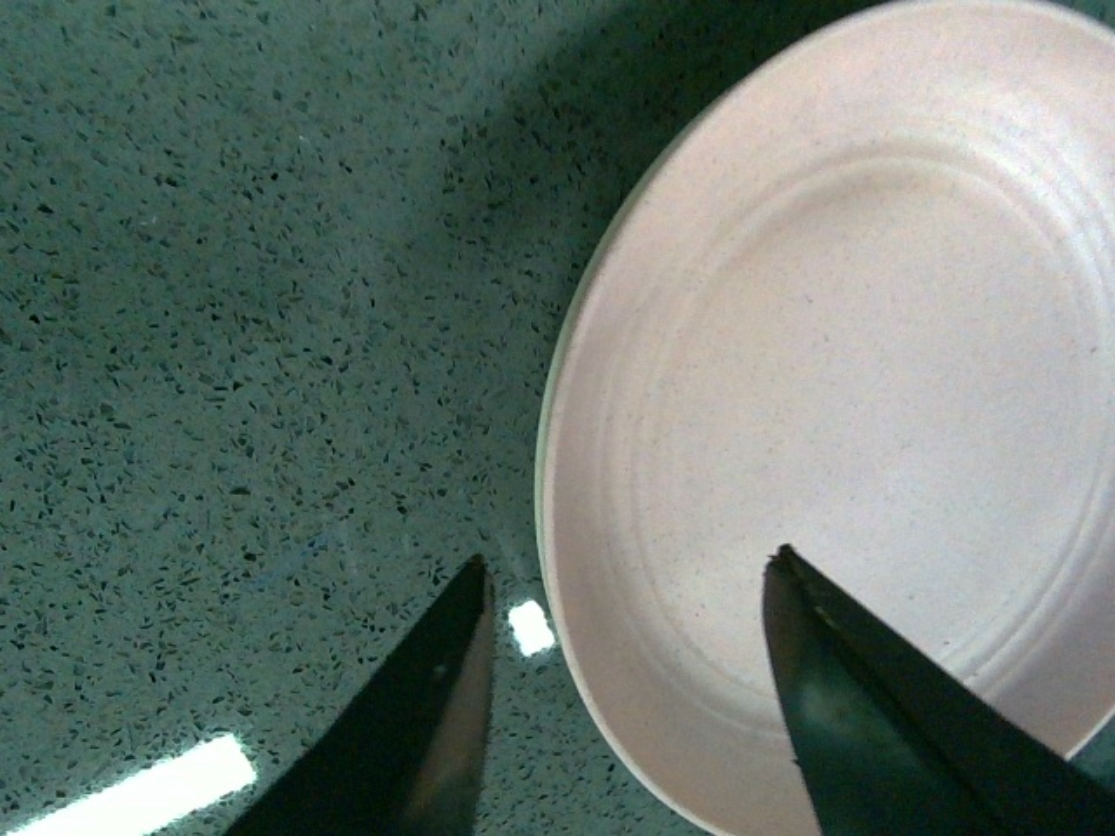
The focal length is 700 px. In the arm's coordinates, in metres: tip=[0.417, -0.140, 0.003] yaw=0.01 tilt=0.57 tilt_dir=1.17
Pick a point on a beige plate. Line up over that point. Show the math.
Beige plate: pixel (833, 349)
Going straight down, the gripper lands at: (540, 525)
Offset right in the image ≈ 0.087 m
Offset up in the image ≈ 0.043 m
Image right, in the arm's axes = (cos(yaw), sin(yaw)) = (cos(0.01), sin(0.01)) = (1.000, 0.010)
Image up, in the arm's axes = (-sin(yaw), cos(yaw)) = (-0.010, 1.000)
Move = offset right × image right + offset up × image up = 0.087 × (1.000, 0.010) + 0.043 × (-0.010, 1.000) = (0.087, 0.044) m
Goal = tip + move = (0.417, -0.140) + (0.087, 0.044) = (0.504, -0.096) m
Distance to move = √(0.087² + 0.044²) = 0.097 m
Already lined up (within 0.02 m)? 0.097 ≥ 0.02, so no
